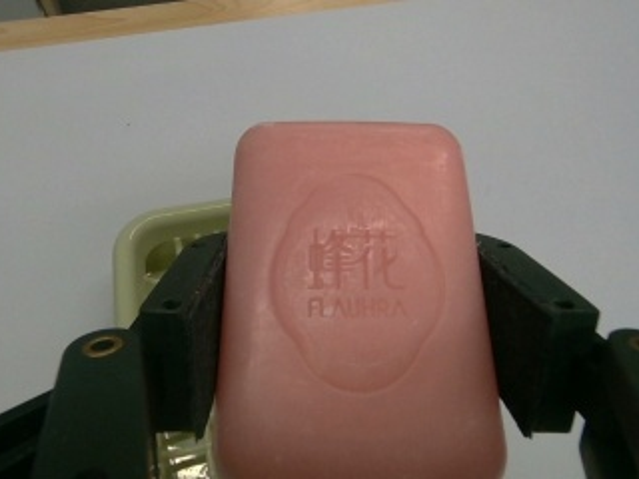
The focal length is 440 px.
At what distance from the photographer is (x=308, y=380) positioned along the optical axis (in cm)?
7.4

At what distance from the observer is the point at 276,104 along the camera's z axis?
0.27 m

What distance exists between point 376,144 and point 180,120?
19.5 cm

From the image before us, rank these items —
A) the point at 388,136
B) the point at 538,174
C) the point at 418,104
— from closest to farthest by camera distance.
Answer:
the point at 388,136
the point at 538,174
the point at 418,104

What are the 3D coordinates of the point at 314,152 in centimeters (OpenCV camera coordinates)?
(-0.1, -1.8, 9.0)

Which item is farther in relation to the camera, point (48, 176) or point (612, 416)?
point (48, 176)

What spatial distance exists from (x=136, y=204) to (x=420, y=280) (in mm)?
180

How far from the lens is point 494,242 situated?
96 mm

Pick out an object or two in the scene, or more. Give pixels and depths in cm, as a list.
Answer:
- pink soap bar [360, 300]: 8.0 cm
- pale yellow-green soap dish [160, 248]: 18.5 cm

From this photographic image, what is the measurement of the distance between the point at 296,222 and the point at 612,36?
15.78 inches

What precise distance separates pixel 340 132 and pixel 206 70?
0.730ft

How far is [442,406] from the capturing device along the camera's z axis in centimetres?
7.5

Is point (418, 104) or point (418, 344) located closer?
point (418, 344)

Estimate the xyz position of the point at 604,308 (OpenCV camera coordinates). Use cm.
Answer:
(14.1, 3.4, 22.0)

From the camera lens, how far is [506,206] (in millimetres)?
249

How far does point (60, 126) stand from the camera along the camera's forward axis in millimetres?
241

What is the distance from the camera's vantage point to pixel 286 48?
30.3 cm

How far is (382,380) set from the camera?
0.247 ft
